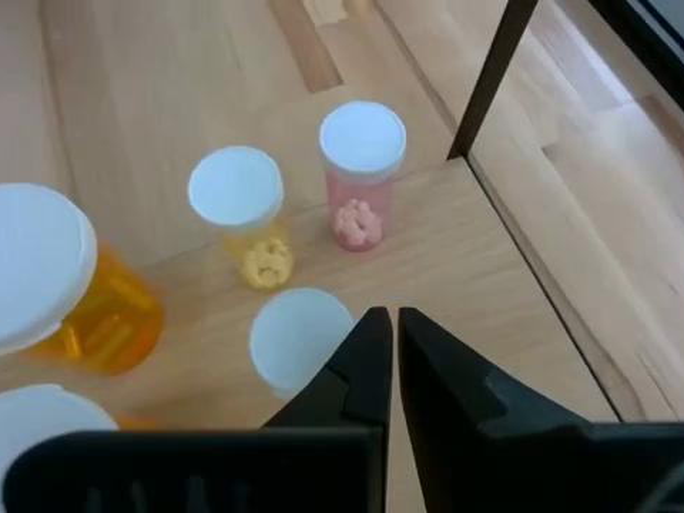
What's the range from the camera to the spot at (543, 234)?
Looks like 23.9cm.
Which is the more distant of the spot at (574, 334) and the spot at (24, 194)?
Farther: the spot at (574, 334)
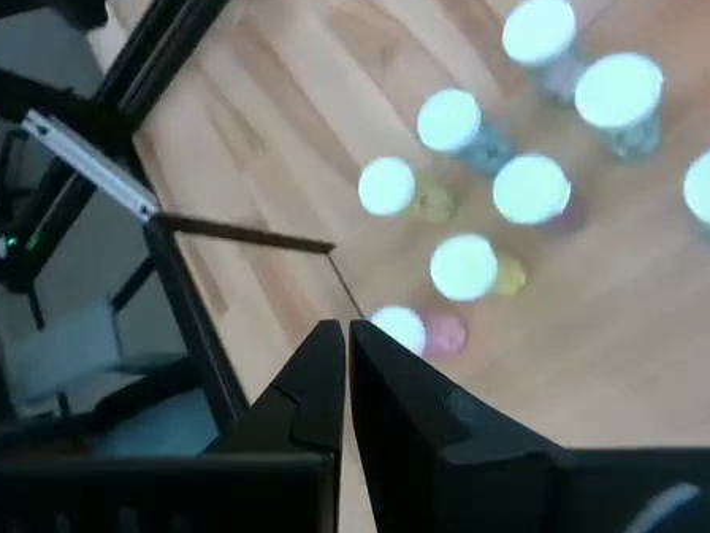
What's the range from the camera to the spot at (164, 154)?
Looks like 49.7cm.
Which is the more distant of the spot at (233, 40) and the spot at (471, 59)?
Farther: the spot at (233, 40)
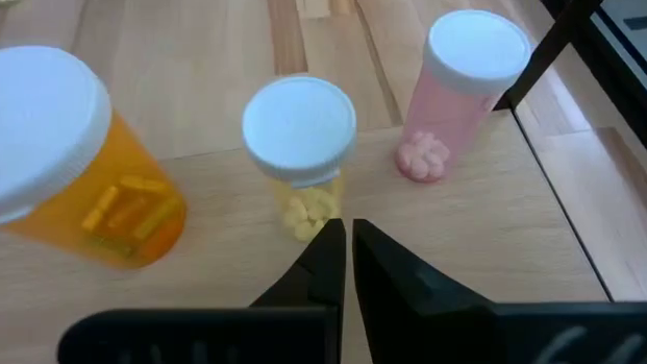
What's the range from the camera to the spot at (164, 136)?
Looks like 20.5cm.
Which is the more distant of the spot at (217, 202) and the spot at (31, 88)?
Farther: the spot at (217, 202)
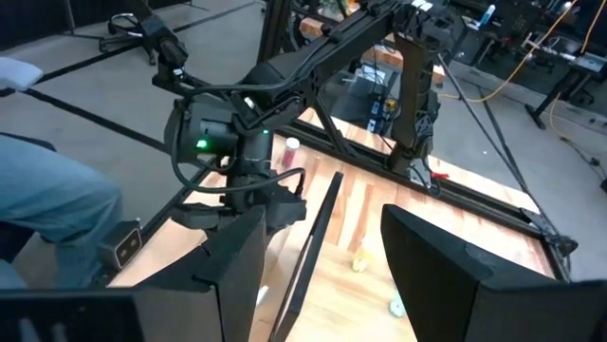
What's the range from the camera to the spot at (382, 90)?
Looks like 247.0cm.
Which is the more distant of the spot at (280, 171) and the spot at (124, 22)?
Farther: the spot at (124, 22)
